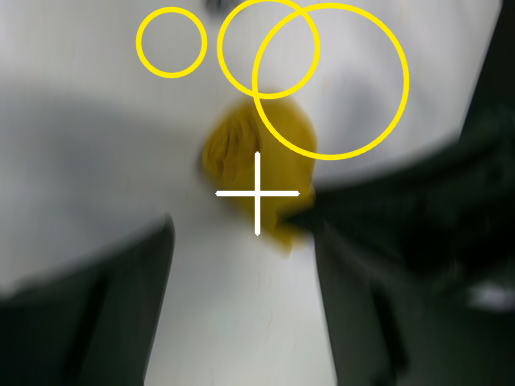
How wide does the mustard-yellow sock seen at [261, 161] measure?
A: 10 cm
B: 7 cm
B
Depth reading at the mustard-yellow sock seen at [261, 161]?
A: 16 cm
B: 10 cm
A
